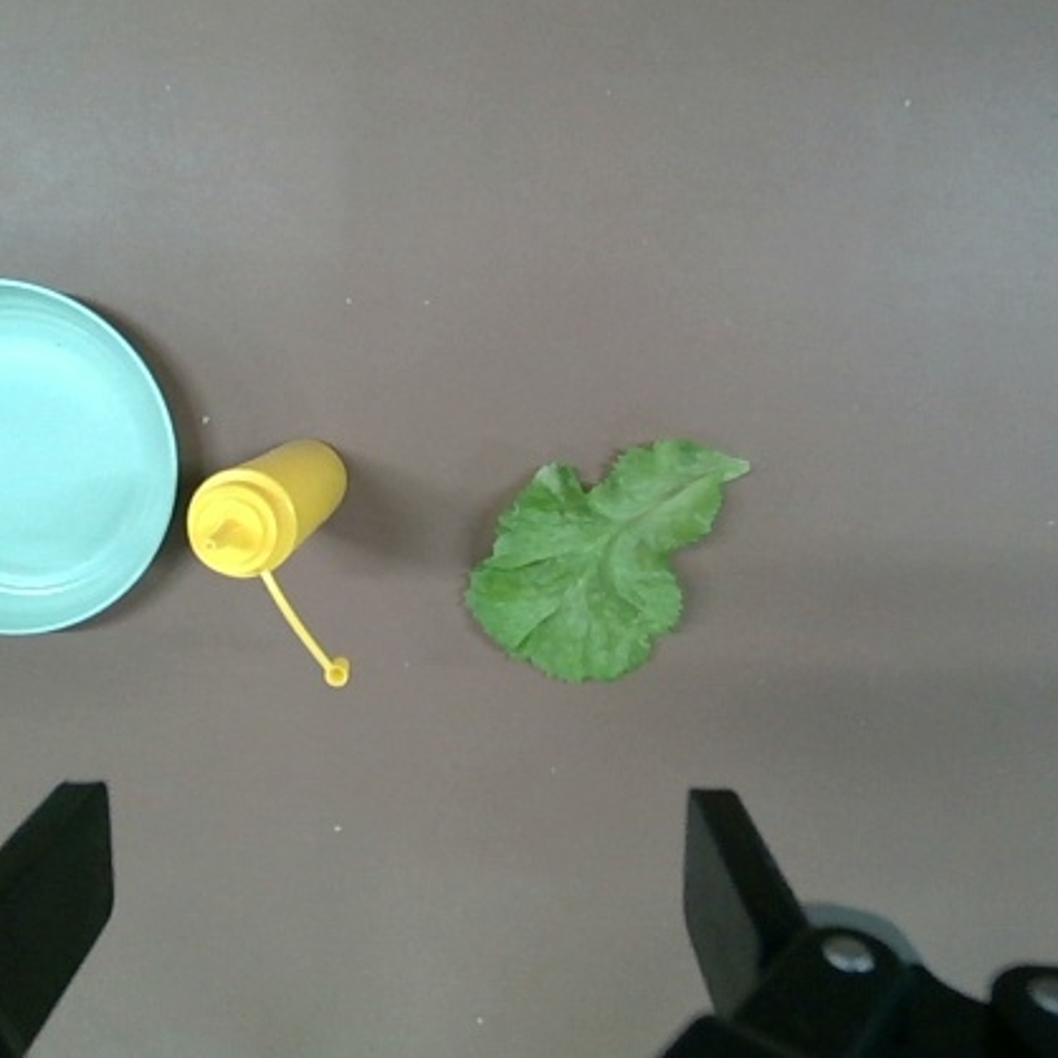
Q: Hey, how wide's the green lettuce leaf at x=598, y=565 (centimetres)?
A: About 10.1 centimetres.
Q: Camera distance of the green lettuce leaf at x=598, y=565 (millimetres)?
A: About 545 millimetres.
